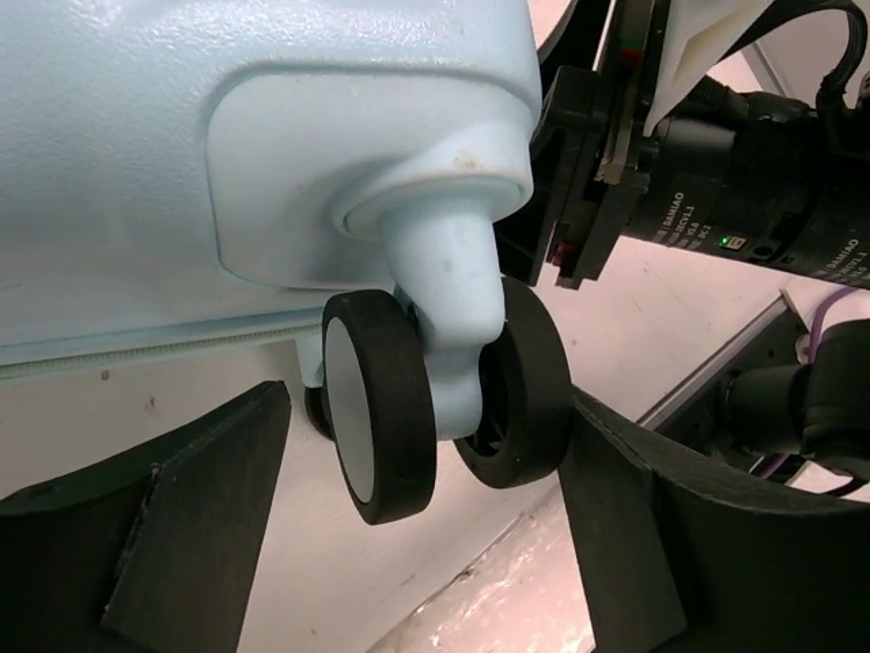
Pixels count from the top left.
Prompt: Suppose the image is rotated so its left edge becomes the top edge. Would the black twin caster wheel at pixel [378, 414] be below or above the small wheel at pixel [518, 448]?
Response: above

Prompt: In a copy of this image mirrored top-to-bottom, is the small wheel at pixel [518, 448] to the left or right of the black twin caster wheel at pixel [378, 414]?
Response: right

